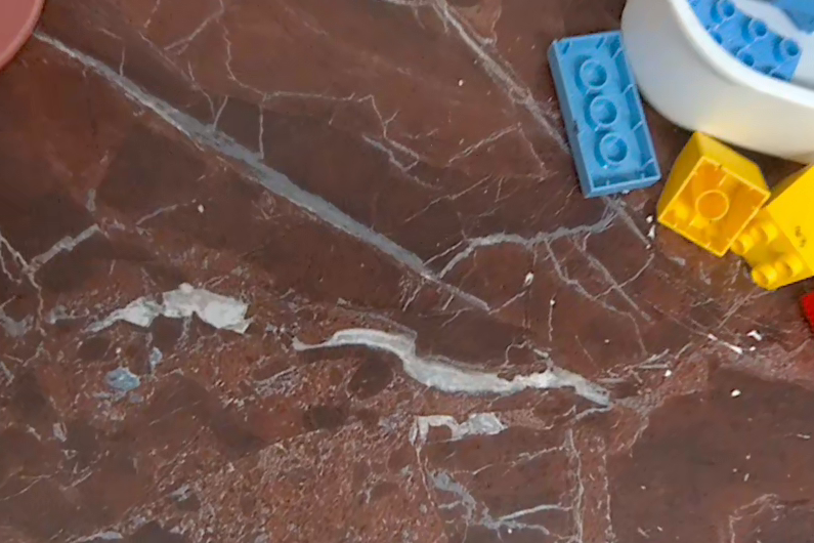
**Question:** teleop here, will the yellow block at (x=712, y=198) fit between the pads at 7 cm open? (yes/no)
**Answer:** yes

**Question:** Estimate how far from the lens the yellow block at (x=712, y=198) is.
**Answer:** 28.3 cm

